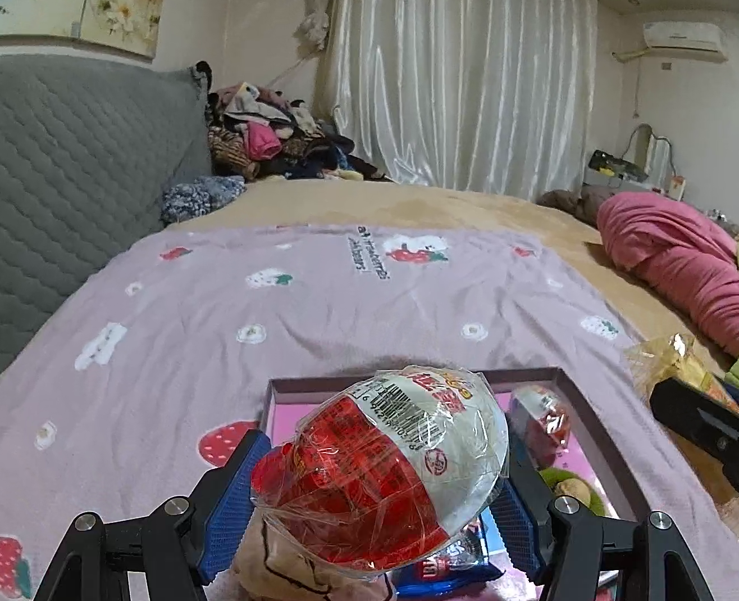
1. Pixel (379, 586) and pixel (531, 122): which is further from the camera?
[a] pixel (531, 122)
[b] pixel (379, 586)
[a] pixel (531, 122)
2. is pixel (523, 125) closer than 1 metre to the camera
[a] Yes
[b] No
[b] No
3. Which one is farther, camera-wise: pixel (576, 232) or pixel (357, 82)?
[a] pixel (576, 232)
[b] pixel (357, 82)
[b] pixel (357, 82)
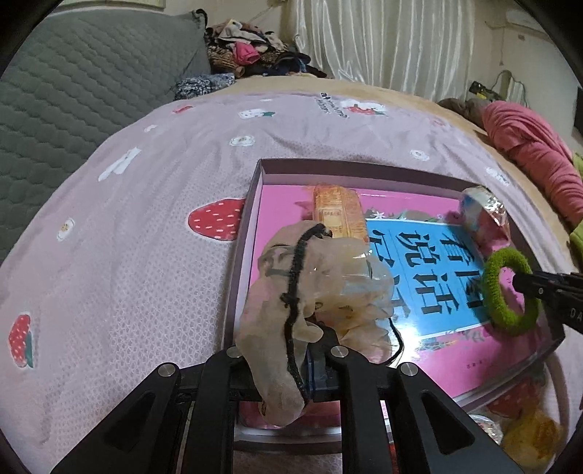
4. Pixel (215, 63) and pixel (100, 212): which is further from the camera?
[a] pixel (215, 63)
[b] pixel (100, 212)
[a] pixel (215, 63)
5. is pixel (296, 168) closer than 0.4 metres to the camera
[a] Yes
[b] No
[a] Yes
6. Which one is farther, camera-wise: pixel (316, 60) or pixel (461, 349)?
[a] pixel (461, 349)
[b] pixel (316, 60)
[b] pixel (316, 60)
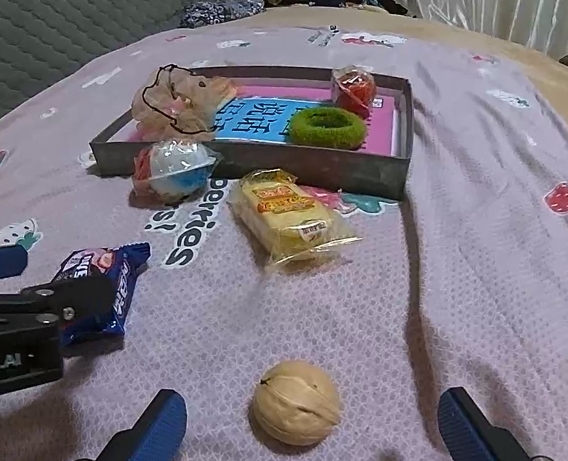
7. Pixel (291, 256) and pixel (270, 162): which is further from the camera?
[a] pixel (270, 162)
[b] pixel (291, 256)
[a] pixel (270, 162)
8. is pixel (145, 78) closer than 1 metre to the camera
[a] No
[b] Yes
[b] Yes
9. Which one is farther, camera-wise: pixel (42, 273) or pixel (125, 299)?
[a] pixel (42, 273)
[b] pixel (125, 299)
[a] pixel (42, 273)
